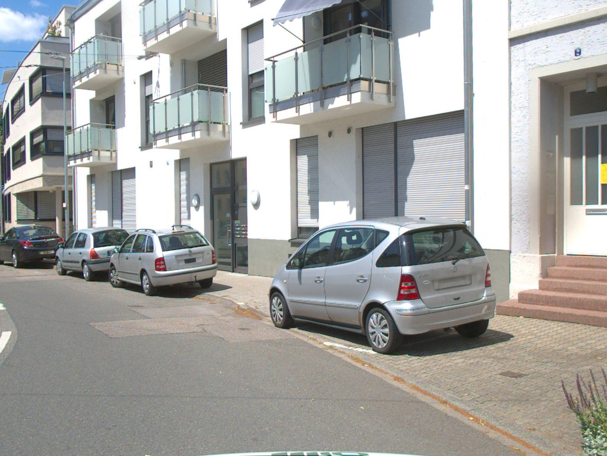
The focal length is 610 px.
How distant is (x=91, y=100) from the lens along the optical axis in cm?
2611

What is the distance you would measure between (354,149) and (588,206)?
4.95m

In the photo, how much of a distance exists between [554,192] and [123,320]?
291 inches

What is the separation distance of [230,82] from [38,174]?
2053 cm

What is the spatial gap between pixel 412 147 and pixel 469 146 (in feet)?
5.52

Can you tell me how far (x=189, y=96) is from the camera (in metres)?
17.0

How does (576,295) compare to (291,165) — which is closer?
(576,295)

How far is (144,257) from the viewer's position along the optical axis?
1384cm

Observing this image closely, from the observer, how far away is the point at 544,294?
31.2 feet

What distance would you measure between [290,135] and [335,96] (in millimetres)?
2872

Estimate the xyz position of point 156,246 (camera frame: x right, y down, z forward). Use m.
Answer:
(-3.26, 0.39, 13.54)

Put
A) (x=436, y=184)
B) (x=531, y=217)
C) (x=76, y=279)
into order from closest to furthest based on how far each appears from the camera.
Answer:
(x=531, y=217) < (x=436, y=184) < (x=76, y=279)

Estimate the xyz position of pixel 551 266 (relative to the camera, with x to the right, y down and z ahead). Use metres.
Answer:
(3.90, 0.58, 9.77)

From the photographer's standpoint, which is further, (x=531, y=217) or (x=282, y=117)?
(x=282, y=117)

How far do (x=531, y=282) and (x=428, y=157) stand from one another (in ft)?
10.2

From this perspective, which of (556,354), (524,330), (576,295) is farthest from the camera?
(576,295)

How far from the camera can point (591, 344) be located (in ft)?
24.7

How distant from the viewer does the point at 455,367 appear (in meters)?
6.72

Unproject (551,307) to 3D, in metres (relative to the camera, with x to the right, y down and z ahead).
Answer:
(3.68, 1.13, 9.20)

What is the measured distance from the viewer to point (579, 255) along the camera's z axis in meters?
9.96

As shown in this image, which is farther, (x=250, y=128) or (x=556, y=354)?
(x=250, y=128)

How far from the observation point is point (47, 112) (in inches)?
1280

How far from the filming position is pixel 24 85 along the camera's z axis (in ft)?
118
